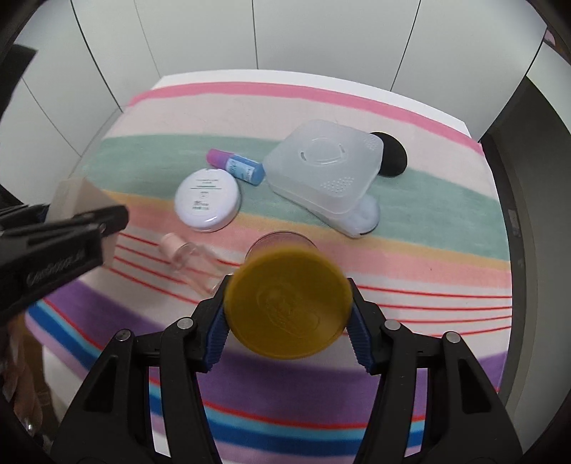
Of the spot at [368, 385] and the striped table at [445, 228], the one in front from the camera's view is the spot at [368, 385].
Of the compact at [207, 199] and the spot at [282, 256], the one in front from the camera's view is the spot at [282, 256].
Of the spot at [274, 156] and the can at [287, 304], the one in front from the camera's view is the can at [287, 304].
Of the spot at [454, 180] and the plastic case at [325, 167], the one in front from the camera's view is the plastic case at [325, 167].
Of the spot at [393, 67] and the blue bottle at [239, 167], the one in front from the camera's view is the blue bottle at [239, 167].
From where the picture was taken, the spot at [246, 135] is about 9 in away.
